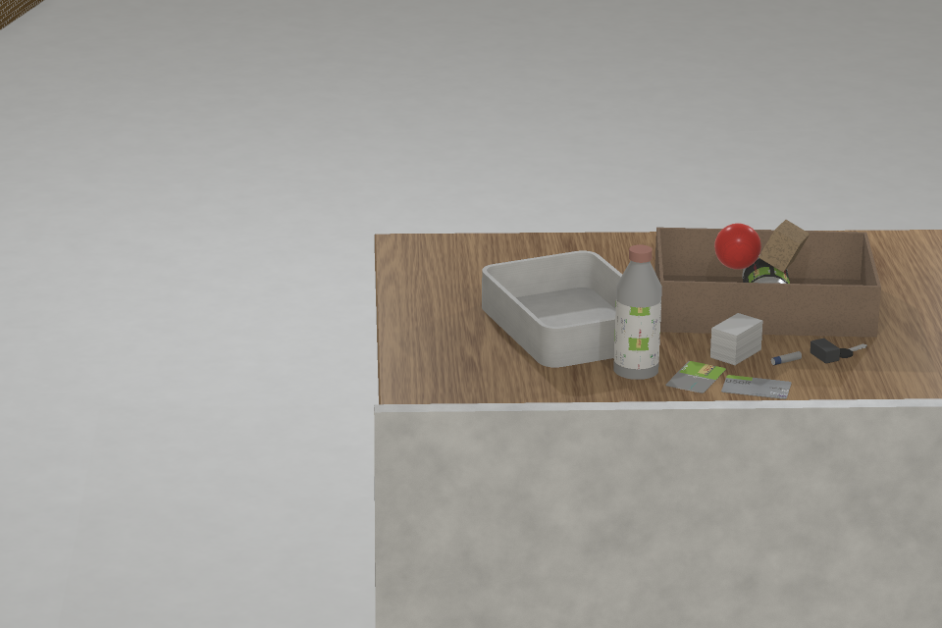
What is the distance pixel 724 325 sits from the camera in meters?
3.575

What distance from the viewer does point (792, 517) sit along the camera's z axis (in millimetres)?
3024

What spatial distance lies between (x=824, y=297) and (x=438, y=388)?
1.828 ft

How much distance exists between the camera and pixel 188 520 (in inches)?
184.37

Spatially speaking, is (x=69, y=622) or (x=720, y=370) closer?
(x=720, y=370)

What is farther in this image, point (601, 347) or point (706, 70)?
point (706, 70)

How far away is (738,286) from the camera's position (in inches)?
142.79

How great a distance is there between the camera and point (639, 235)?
13.070 feet

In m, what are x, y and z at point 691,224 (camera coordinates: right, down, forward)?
(0.496, -0.202, 5.991)

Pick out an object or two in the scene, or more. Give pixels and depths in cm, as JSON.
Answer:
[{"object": "box", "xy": [784, 245], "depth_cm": 367.8}, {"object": "bin", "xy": [555, 305], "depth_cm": 373.1}]

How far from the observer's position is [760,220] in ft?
19.739

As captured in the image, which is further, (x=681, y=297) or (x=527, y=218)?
(x=527, y=218)

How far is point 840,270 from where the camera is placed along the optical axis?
3823 millimetres

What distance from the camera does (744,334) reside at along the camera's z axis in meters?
3.559

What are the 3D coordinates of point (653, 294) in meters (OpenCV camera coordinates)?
(0.238, -0.025, 3.474)

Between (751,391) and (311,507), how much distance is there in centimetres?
142.5

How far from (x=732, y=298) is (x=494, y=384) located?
0.371 m

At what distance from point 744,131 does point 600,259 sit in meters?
2.874
